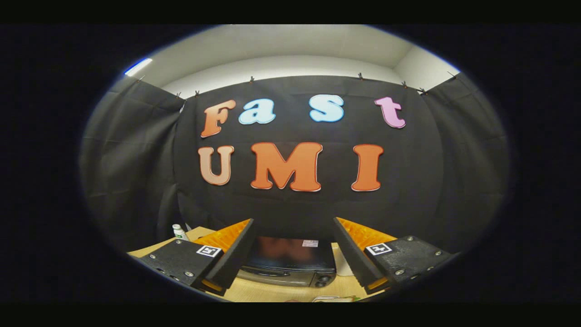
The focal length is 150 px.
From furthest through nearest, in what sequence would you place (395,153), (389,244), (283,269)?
(395,153), (283,269), (389,244)

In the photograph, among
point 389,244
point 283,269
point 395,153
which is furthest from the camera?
point 395,153

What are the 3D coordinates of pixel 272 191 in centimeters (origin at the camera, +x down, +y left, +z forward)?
(13.5, 11.9, 78.5)

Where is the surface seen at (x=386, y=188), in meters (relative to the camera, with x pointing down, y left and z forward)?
(0.116, -0.497, 0.691)

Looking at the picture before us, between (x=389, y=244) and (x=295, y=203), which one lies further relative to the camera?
(x=295, y=203)

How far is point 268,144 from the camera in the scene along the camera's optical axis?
790 millimetres

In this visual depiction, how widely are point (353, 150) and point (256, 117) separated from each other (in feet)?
1.919

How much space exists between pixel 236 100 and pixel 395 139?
1031mm

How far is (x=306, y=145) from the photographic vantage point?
2.479 feet

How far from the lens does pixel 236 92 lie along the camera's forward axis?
0.848 m

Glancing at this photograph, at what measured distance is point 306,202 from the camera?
0.755m

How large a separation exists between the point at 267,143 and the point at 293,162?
0.192 meters

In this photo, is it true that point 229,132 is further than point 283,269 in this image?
Yes

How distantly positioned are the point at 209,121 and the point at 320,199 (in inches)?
37.04

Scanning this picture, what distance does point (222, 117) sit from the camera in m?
0.855

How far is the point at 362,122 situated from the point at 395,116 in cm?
25.0

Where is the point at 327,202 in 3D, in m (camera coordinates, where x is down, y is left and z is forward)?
(0.194, -0.167, 0.737)

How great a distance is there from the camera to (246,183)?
813mm

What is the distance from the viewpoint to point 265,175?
31.16 inches

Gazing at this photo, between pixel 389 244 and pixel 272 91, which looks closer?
pixel 389 244

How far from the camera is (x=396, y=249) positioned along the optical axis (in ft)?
0.212

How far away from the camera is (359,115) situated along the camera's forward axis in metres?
0.721

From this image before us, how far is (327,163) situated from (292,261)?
0.542 m
